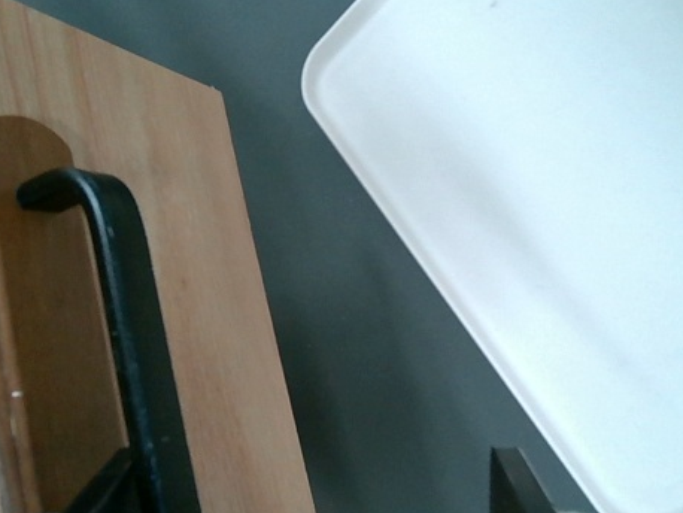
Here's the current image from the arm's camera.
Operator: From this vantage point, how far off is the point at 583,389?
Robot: The point at 583,389 sits about 0.340 m away.
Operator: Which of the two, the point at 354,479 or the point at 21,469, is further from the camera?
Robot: The point at 354,479 is deeper.
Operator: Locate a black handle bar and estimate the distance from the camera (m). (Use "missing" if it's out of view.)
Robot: 137,334, 0.134 m
